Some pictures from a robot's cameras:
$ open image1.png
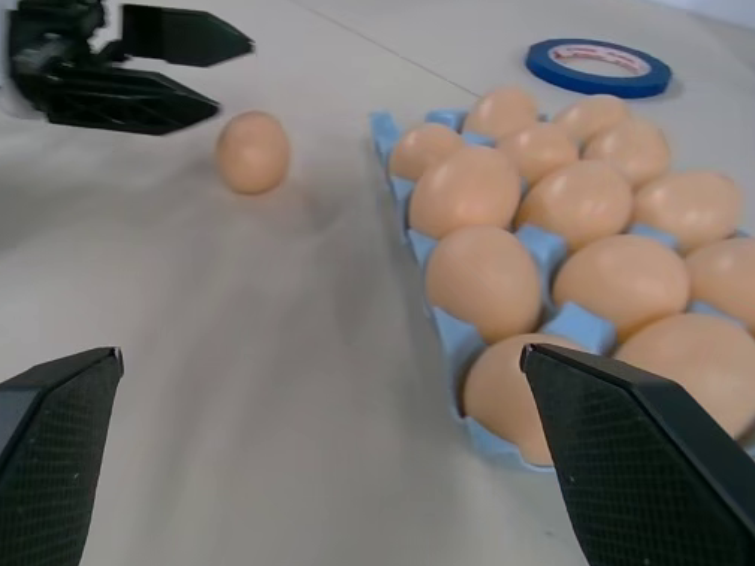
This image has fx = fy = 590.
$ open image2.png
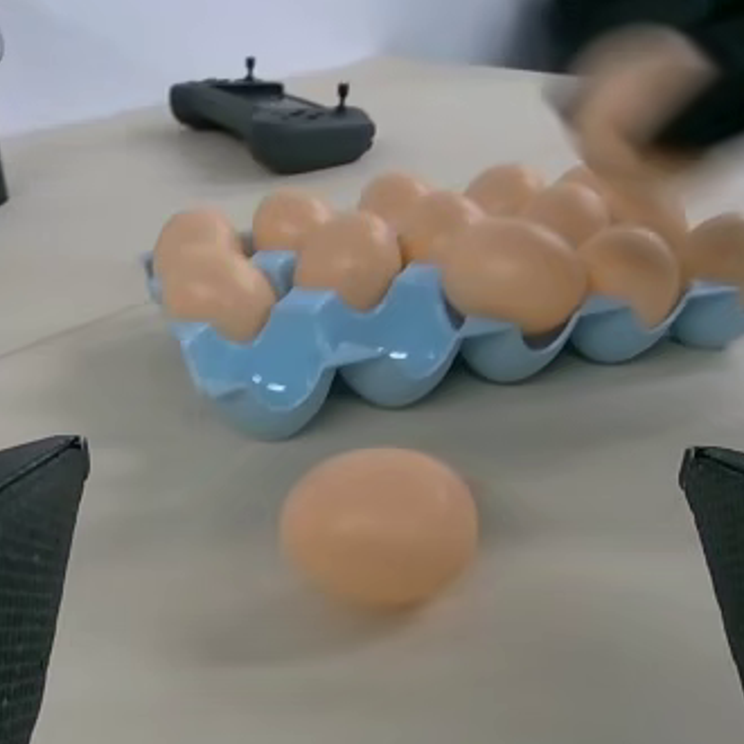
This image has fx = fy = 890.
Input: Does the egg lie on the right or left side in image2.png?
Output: right
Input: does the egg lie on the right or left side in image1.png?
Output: left
